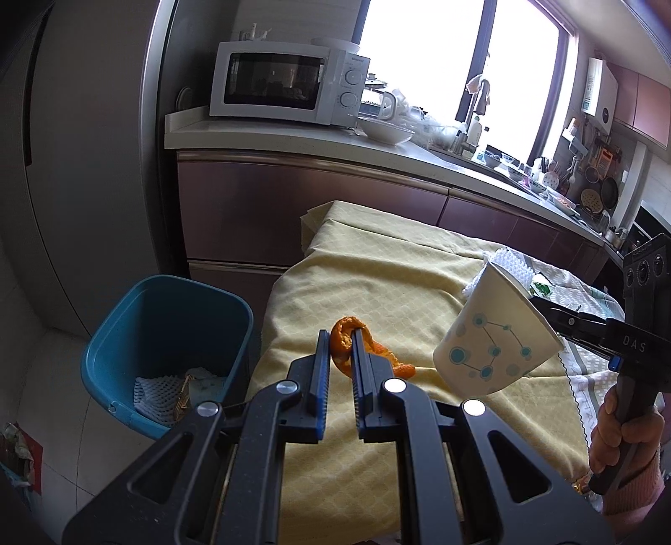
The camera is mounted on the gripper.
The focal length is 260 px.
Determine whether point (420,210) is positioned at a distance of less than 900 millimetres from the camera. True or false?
True.

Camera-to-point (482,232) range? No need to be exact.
747 millimetres.

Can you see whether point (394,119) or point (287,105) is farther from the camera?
Point (394,119).

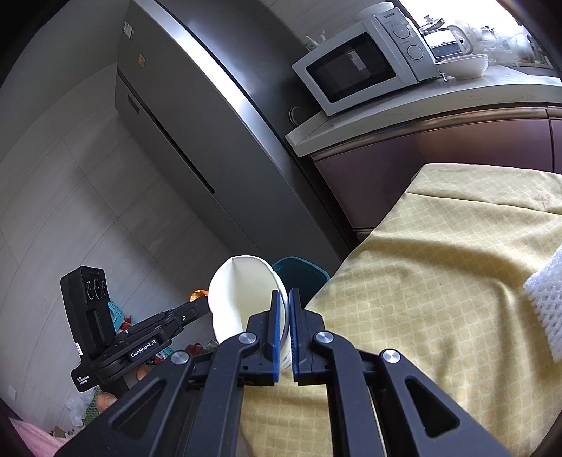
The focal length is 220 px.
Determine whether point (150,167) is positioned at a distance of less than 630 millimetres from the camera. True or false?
False.

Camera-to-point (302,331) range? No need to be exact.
87 millimetres.

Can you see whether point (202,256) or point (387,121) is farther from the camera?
Point (202,256).

